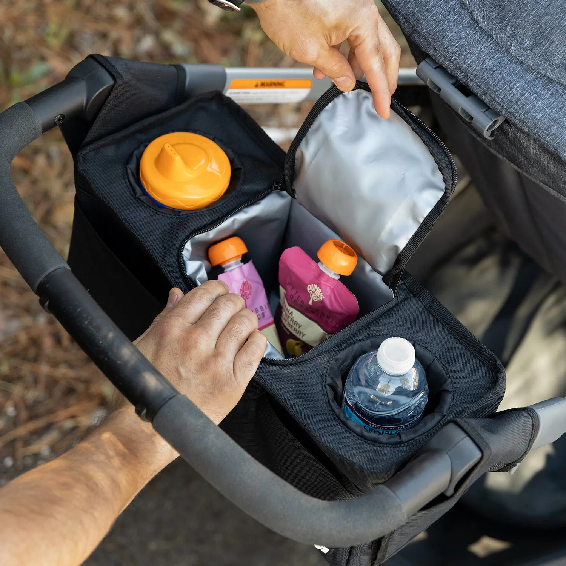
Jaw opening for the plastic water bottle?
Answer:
Approximately 61 mm
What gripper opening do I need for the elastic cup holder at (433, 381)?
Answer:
Approximately 96 mm
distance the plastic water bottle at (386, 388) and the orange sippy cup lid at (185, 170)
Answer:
Approximately 242 mm
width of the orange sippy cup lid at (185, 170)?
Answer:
Approximately 75 mm
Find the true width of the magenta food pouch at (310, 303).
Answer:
Approximately 82 mm
